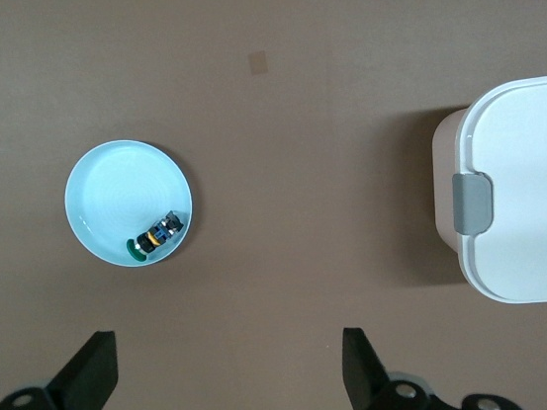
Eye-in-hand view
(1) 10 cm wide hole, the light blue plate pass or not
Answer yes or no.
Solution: No
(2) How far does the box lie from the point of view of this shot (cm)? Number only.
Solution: 38.6
